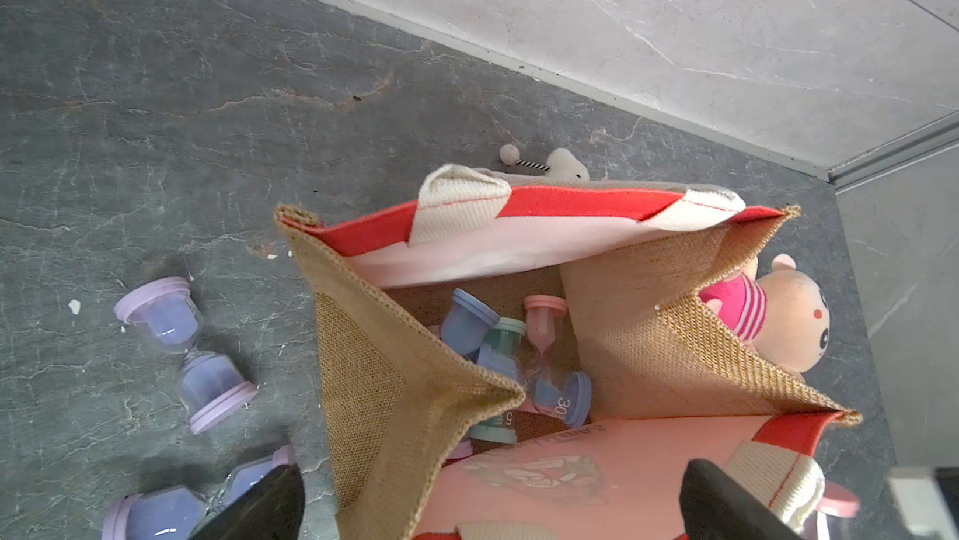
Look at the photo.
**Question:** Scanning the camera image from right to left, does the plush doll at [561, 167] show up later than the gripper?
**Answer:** no

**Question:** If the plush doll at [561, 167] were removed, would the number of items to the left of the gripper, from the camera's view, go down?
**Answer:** no

